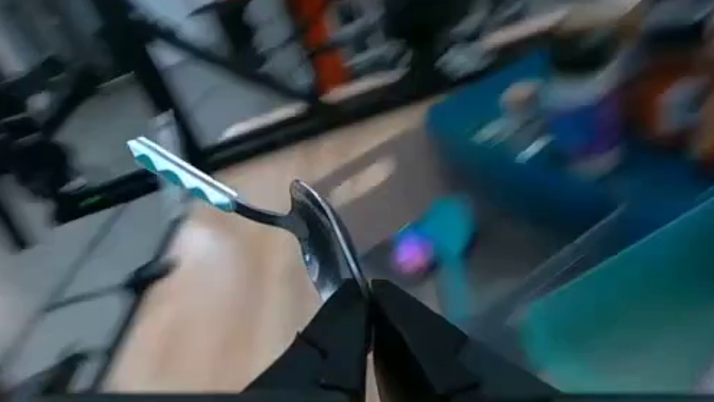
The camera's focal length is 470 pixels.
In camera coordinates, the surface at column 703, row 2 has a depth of 14 in.
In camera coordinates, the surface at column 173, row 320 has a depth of 16 in.
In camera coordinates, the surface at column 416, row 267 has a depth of 14 in.
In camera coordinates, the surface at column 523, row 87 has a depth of 17 in.
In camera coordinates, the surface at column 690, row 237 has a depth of 10 in.
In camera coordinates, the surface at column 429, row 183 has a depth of 16 in.
